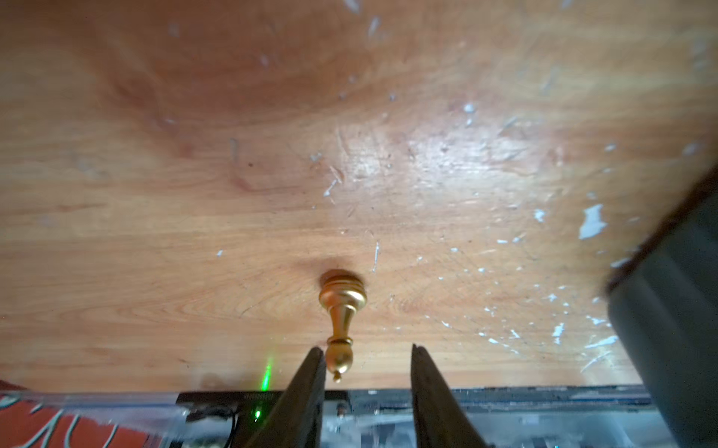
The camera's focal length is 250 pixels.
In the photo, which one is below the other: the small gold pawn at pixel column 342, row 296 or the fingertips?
The fingertips appear below the small gold pawn at pixel column 342, row 296 in the photo.
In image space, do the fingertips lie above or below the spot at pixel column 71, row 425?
The fingertips appear above the spot at pixel column 71, row 425 in the camera image.
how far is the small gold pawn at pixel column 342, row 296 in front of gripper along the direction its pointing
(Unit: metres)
0.039 metres more.
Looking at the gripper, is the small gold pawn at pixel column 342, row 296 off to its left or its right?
Left, no doubt.
